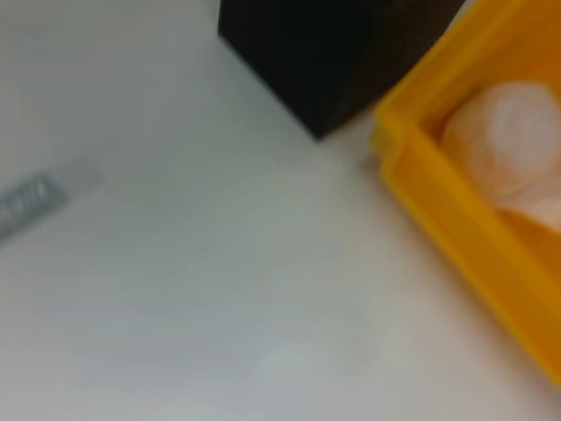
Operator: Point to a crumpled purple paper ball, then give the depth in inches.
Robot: I don't see any crumpled purple paper ball in this image.
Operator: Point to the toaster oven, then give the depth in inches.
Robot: I don't see any toaster oven in this image.
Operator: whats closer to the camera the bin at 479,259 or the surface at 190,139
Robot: I'd say the bin at 479,259.
